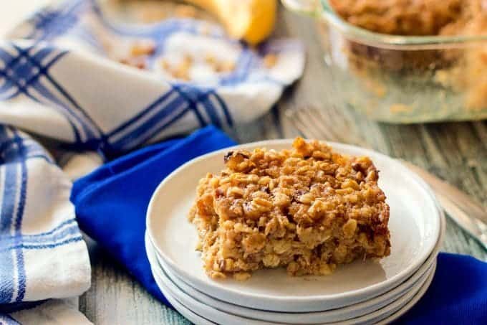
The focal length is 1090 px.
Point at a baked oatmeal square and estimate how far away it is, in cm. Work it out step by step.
Location: (289, 212)
Endpoints: (190, 219), (385, 204)
Span in the image = √((385 - 190)² + (219 - 204)²) = 196 px
Actual span ≈ 10.2 cm
Depth = focal length × actual span / span in the image = 1090 × 10.2 / 196 = 56.7 cm
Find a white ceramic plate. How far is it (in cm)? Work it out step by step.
Location: (306, 288)
Endpoints: (151, 239), (437, 241)
Span in the image = √((437 - 151)² + (241 - 239)²) = 286 px
Actual span ≈ 15.5 cm
Depth = focal length × actual span / span in the image = 1090 × 15.5 / 286 = 59.1 cm
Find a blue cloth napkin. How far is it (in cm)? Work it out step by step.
Location: (131, 198)
Endpoints: (99, 244), (208, 126)
Span in the image = √((208 - 99)² + (244 - 126)²) = 161 px
Actual span ≈ 9.8 cm
Depth = focal length × actual span / span in the image = 1090 × 9.8 / 161 = 66.3 cm
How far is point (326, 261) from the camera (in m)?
0.571
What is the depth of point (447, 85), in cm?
76.6
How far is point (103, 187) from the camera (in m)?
0.666
